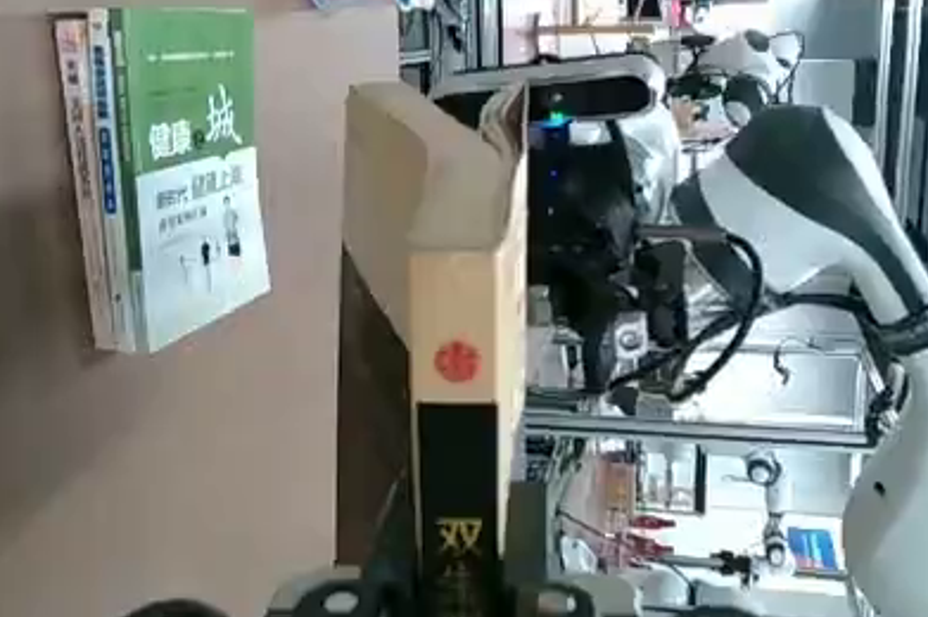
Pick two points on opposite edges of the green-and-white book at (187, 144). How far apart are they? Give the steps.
Real span ≈ 23.5 cm
Edge pixels: (179, 10), (200, 325)
Span in pixels = sqrt((200 - 179)^2 + (325 - 10)^2) = 316 px
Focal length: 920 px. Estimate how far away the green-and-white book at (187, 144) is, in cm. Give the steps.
Depth = focal length * real span / span in pixels = 920 * 23.5 / 316 = 68.4 cm
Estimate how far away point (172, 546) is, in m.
0.748
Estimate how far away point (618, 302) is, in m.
0.463
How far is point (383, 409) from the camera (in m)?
0.172
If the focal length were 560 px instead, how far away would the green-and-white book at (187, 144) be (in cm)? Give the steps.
Depth = focal length * real span / span in pixels = 560 * 23.5 / 316 = 41.6 cm
